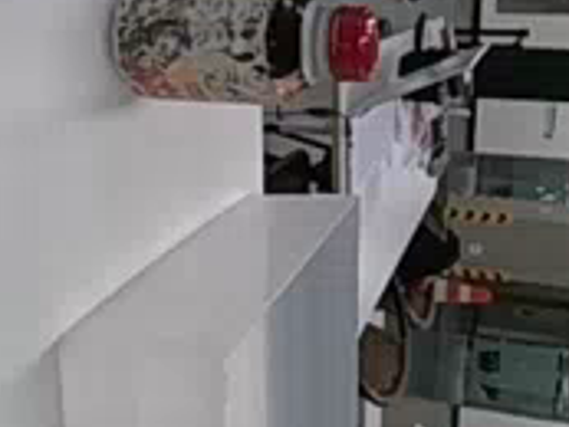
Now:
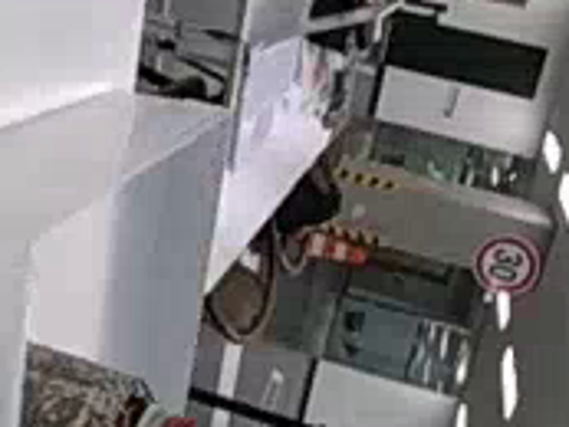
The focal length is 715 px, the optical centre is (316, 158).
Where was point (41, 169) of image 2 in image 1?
[208, 290]
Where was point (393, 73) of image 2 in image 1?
[484, 105]
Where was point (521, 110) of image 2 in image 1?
out of view
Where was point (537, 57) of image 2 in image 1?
out of view
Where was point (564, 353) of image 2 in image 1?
out of view
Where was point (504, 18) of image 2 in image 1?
out of view
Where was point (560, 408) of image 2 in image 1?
out of view
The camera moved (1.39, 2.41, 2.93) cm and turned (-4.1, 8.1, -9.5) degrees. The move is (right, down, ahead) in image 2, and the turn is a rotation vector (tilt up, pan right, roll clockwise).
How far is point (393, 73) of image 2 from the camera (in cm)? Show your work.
Same point in image 1: (484, 105)
Lens distortion: small
With the camera's turn undone = (484, 105) rotated by (4.1, -8.1, 9.5) degrees = (392, 75)
Parallax in y = 75 - 73 = 2 px, too small to triangulate
Depth ~ 1156.3 cm
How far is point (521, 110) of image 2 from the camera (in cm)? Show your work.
Same point in image 1: out of view, so can't triangulate
Depth ~ 1119.9 cm
